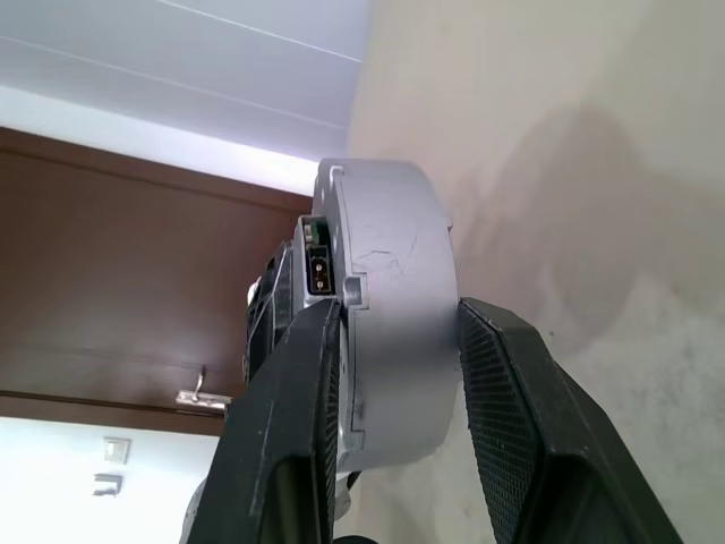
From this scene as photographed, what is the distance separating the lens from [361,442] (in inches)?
4.02

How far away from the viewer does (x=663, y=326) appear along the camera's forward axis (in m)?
0.113

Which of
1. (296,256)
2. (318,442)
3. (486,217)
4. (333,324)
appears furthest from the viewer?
(486,217)

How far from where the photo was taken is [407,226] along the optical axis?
104 millimetres

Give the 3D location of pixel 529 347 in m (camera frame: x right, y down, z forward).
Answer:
(0.029, 0.012, 0.074)

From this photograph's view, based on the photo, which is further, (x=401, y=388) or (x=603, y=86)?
(x=603, y=86)

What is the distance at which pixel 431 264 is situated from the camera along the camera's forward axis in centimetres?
10.0

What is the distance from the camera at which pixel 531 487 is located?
0.204ft

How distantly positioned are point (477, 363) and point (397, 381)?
2.1 centimetres

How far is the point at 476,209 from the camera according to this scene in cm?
22.6

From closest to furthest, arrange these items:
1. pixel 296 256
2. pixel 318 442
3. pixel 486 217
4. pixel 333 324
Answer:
pixel 318 442 → pixel 333 324 → pixel 296 256 → pixel 486 217

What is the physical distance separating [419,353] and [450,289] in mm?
15

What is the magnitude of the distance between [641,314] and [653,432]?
30 mm

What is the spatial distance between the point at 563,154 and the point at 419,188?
85 millimetres

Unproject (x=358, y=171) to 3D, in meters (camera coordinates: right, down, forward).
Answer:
(0.001, -0.026, 0.115)

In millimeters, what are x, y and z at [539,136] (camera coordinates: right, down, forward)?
(76, -57, 184)

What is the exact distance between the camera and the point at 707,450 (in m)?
0.098

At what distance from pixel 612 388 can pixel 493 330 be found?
7.1cm

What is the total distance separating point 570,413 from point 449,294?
39 mm

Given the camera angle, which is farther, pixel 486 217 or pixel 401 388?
pixel 486 217

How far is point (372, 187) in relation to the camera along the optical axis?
0.110 meters

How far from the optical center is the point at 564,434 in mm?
61

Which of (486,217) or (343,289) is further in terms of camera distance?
(486,217)
